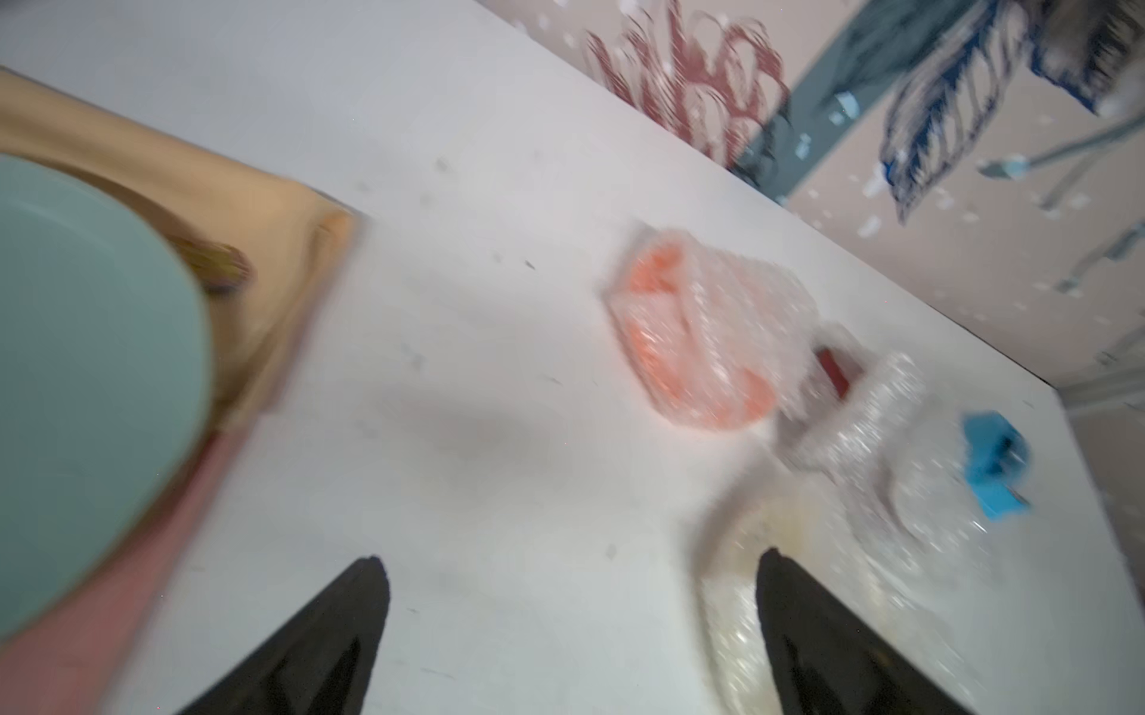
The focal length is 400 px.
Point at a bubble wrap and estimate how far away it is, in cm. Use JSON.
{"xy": [717, 316], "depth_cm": 27.4}
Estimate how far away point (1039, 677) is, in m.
0.342
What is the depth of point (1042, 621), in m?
0.374
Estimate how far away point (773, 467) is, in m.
0.316
